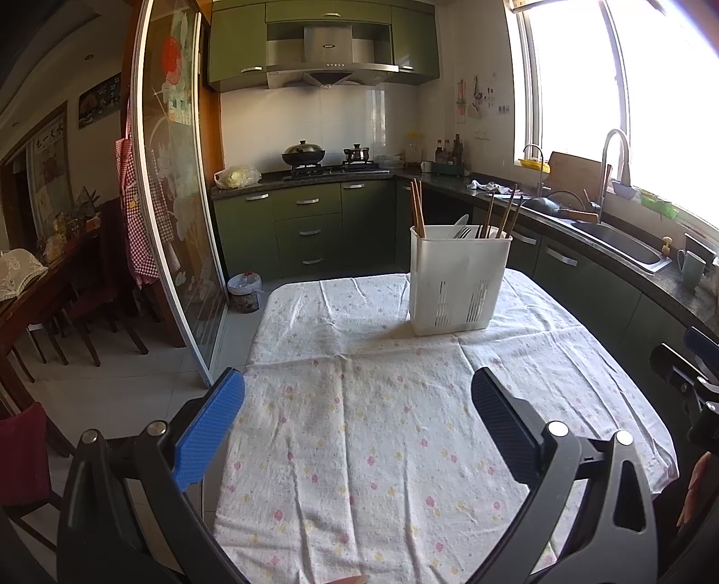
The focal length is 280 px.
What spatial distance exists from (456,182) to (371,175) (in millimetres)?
600

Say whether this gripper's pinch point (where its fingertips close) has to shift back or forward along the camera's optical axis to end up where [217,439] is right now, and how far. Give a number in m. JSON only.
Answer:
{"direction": "back", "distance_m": 0.049}

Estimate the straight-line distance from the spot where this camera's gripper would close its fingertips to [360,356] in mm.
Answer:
253

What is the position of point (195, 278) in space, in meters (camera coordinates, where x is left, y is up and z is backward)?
(0.841, 0.081, -1.265)

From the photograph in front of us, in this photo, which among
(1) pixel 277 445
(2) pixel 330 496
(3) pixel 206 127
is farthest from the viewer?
(3) pixel 206 127

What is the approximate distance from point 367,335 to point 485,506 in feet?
0.975

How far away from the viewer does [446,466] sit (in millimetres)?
231

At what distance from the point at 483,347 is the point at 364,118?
2322 mm

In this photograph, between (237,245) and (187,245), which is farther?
(237,245)

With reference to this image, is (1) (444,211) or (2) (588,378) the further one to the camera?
(1) (444,211)

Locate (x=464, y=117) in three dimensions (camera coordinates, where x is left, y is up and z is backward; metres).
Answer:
(-0.801, 1.322, -1.647)

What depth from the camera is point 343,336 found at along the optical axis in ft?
1.399

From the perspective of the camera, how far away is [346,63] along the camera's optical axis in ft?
4.667

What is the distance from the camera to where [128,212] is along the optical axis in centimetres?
91.0

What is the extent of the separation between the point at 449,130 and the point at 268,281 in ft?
6.027

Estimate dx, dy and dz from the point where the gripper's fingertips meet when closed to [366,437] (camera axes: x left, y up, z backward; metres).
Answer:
(-0.010, -0.120, -0.140)

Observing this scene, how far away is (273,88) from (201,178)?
1055 mm

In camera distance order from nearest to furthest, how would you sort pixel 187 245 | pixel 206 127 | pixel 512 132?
pixel 187 245, pixel 512 132, pixel 206 127

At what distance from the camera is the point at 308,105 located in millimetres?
1884

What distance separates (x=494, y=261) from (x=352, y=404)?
27.1cm

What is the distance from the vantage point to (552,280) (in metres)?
0.740

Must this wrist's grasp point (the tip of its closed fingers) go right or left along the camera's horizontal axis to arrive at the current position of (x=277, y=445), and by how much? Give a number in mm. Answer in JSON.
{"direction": "left", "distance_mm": 86}

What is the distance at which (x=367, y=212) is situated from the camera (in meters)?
1.922

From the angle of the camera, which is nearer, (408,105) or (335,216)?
(335,216)

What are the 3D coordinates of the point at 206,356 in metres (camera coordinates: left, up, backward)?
(0.767, -0.315, -1.230)

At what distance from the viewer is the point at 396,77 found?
1741mm

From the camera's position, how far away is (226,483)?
0.211 metres
